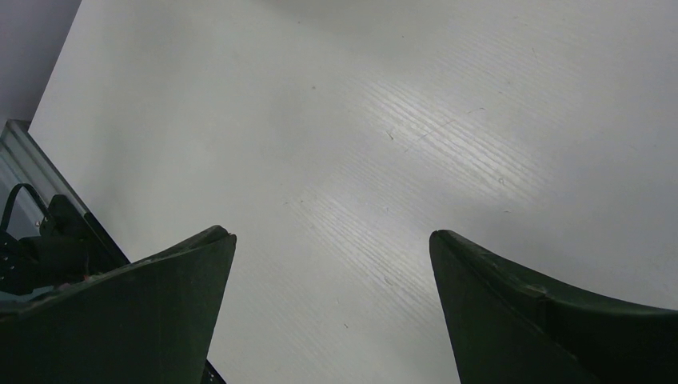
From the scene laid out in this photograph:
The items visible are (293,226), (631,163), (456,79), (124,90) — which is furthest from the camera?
(124,90)

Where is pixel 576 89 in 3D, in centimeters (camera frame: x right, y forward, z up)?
(16.9, 24.0, 7.1)

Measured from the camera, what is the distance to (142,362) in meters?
0.080

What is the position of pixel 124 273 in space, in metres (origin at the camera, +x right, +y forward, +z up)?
(-0.055, 0.089, -0.022)

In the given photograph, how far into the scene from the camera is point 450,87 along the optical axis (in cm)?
27.6

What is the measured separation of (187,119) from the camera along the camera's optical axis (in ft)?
1.297

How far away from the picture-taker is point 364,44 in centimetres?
30.8

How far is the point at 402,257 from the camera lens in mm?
286

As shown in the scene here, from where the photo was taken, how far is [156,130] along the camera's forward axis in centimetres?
41.7

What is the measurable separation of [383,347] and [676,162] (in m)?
0.243

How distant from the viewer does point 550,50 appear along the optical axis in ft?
0.813

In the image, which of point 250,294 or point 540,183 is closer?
point 540,183

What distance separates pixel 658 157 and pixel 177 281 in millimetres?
285

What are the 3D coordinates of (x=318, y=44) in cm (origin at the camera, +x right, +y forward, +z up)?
(-1.7, 32.8, 13.9)

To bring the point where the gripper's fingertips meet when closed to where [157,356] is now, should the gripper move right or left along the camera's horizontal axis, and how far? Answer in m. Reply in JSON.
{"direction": "left", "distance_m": 0.043}

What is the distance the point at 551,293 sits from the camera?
77 millimetres

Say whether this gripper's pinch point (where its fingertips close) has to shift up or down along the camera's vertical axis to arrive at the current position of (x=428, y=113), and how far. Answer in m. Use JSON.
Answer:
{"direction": "up", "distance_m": 0.082}

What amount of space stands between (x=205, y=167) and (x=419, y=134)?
0.235 m

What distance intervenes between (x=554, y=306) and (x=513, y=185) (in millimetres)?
208

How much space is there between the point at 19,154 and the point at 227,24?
0.441 meters

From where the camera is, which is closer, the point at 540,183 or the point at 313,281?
the point at 540,183

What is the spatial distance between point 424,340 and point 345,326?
0.227 feet

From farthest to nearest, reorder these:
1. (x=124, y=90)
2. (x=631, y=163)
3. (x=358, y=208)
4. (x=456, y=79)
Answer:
(x=124, y=90) > (x=358, y=208) > (x=456, y=79) > (x=631, y=163)

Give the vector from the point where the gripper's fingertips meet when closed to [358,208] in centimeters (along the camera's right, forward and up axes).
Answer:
(2.2, 15.5, 0.3)

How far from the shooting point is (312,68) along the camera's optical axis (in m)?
0.329

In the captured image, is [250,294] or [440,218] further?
[250,294]

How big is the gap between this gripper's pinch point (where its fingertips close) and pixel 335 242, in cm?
16.5
